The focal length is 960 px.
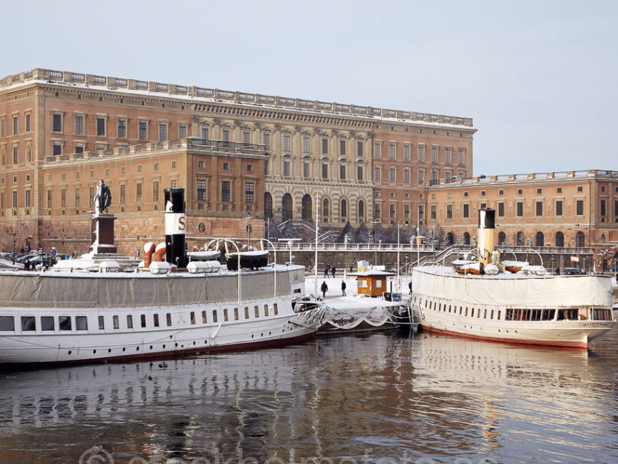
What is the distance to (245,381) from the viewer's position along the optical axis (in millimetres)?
39151

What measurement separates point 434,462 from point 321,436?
13.9 feet

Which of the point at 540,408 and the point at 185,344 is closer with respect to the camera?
the point at 540,408

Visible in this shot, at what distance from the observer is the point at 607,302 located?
4954 centimetres

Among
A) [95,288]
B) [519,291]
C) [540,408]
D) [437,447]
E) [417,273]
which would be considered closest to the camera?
[437,447]

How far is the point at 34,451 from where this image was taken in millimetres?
27542

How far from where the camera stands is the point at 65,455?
27.2 m

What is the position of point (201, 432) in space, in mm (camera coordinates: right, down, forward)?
(-3379, 6297, 30024)

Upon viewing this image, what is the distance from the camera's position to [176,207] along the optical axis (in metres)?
48.8

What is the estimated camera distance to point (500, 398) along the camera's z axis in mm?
36188

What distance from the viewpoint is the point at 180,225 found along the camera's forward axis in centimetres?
4891

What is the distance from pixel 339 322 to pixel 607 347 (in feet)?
51.0

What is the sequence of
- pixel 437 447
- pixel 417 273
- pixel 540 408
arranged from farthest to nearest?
pixel 417 273 > pixel 540 408 > pixel 437 447

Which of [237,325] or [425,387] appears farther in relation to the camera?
[237,325]

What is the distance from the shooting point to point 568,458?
27582mm

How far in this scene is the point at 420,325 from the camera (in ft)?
204

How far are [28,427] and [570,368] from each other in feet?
81.8

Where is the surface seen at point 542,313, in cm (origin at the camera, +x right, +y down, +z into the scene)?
(1250, 435, 5148)

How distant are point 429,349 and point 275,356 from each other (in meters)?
9.16

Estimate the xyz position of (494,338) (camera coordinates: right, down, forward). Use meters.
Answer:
(10.42, 6.00, 54.16)

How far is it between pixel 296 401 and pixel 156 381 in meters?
6.76

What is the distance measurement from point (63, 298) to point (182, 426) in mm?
12302

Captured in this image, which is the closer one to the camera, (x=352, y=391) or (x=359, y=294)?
(x=352, y=391)
